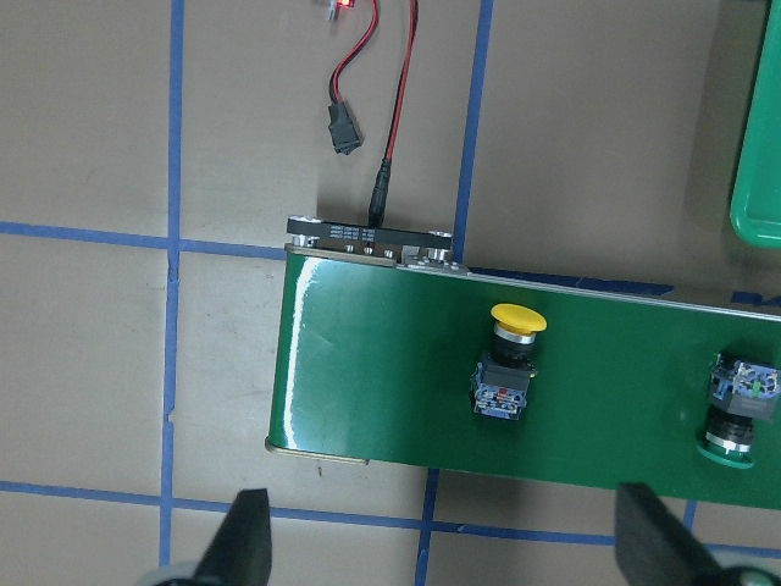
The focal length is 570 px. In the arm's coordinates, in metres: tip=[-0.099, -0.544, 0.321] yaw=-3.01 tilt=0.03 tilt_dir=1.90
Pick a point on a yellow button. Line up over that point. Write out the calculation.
Yellow button: at (519, 320)
Spot straight below the gripper: (411, 324)
Gap right in the picture ~ 0.074 m
Gap up in the picture ~ 0.004 m
Picture right, in the arm's axes = (cos(yaw), sin(yaw)) = (cos(-3.01), sin(-3.01)) = (-0.991, -0.131)
Picture up, in the arm's axes = (-sin(yaw), cos(yaw)) = (0.131, -0.991)
Move = gap right * picture right + gap up * picture up = 0.074 * (-0.991, -0.131) + 0.004 * (0.131, -0.991) = (-0.073, -0.014) m
New position = tip + move = (-0.099, -0.544) + (-0.073, -0.014) = (-0.172, -0.558) m
Length of the move = sqrt((-0.073)**2 + (-0.014)**2) = 0.074 m
Lined up already (within 0.02 m)? 0.074 >= 0.02, so no
